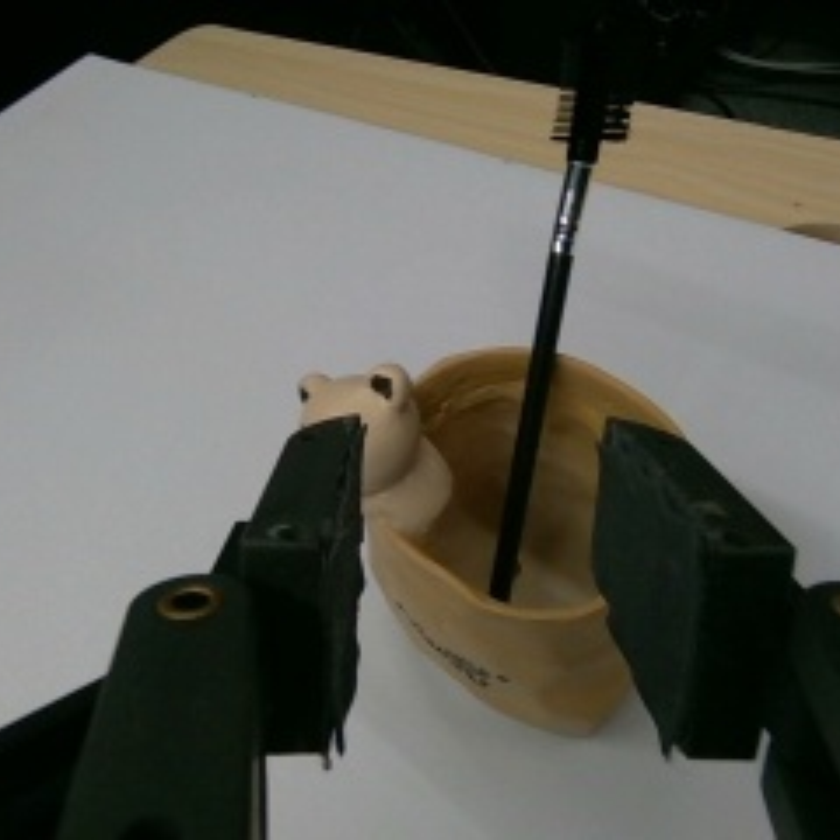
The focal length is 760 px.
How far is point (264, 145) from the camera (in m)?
0.44
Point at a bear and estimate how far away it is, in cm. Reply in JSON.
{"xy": [404, 470], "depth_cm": 16.2}
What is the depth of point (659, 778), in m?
0.19
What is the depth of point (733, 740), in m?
0.07
